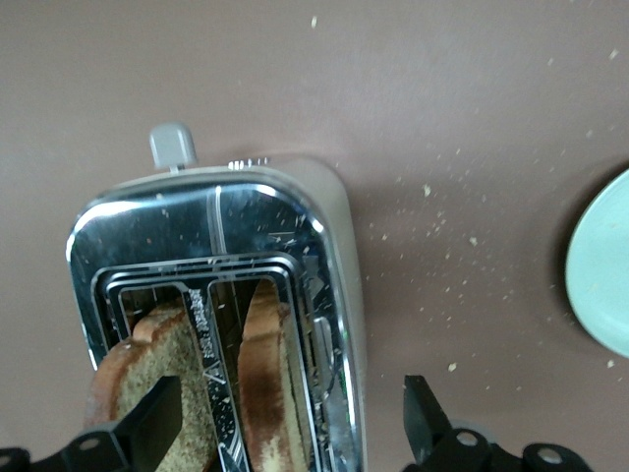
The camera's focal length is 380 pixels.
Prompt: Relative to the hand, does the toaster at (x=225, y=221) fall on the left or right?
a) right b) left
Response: b

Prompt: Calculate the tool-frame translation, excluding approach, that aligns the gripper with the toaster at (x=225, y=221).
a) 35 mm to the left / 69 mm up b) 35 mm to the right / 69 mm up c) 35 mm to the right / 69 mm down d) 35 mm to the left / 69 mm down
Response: a

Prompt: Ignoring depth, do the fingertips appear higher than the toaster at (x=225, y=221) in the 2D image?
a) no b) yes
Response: a

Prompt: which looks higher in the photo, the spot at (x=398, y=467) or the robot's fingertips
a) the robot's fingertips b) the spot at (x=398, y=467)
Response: a

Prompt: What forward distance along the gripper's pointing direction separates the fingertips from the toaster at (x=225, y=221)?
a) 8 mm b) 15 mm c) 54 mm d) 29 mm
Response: d

